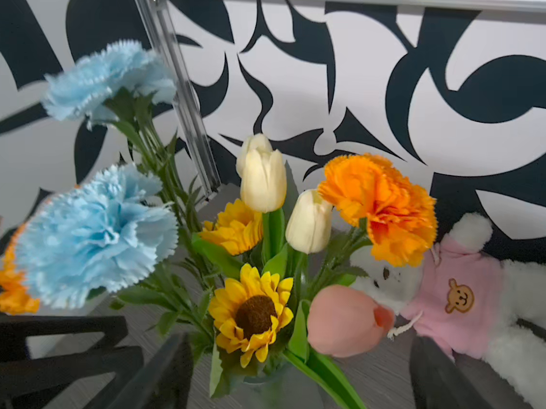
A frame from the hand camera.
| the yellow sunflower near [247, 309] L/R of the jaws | Left. |
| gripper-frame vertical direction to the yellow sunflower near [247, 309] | Down. |
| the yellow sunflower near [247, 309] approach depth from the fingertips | 111 millimetres. |
